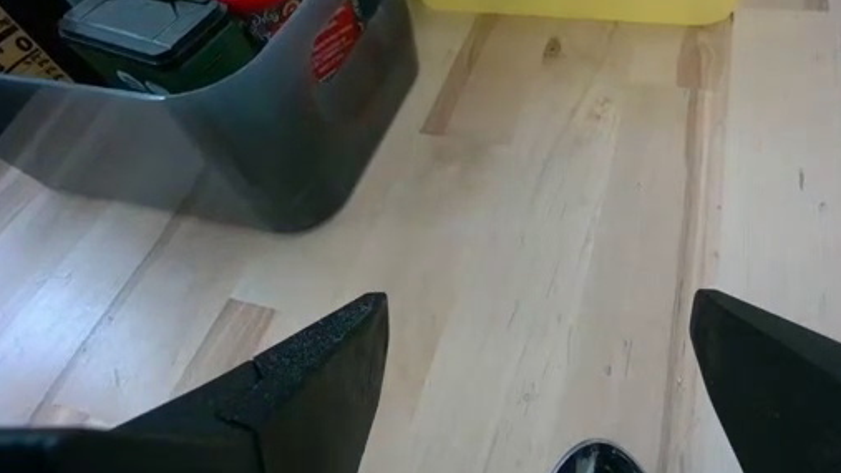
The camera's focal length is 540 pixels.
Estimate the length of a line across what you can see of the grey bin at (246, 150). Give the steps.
Actual span ≈ 18.0 cm
Edge pixels: (45, 183), (412, 39)
Span in the image = √((412 - 45)² + (183 - 39)²) = 394 px
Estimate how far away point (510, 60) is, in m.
0.266
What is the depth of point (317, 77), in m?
0.190
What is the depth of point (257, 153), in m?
0.183
